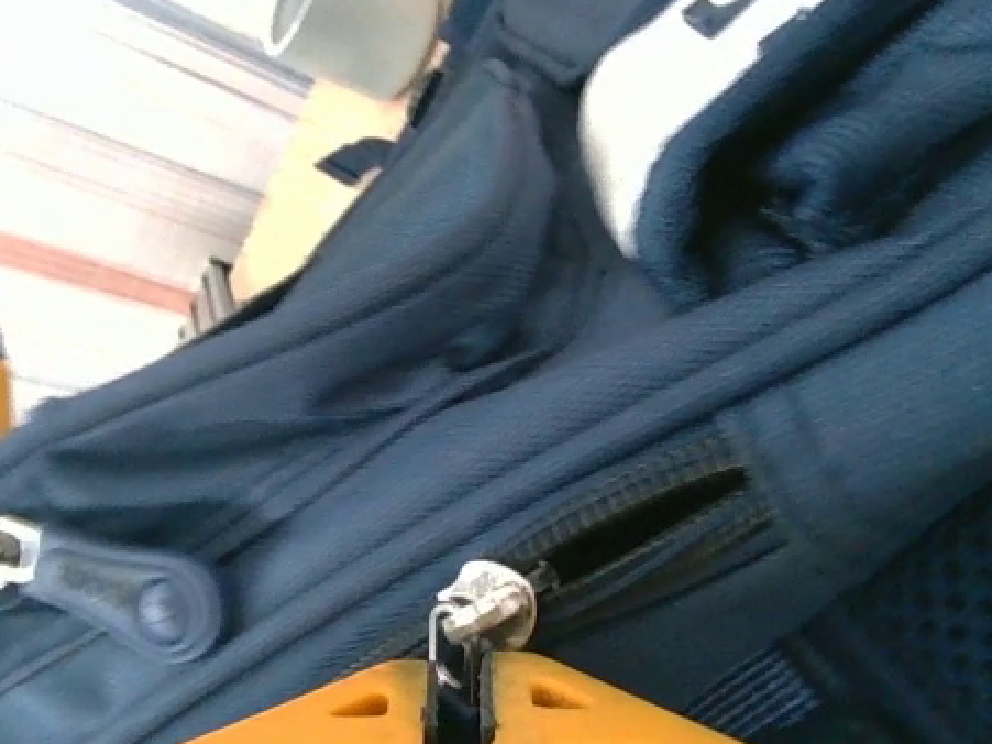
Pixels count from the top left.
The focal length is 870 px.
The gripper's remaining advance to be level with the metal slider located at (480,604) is 0.008m.
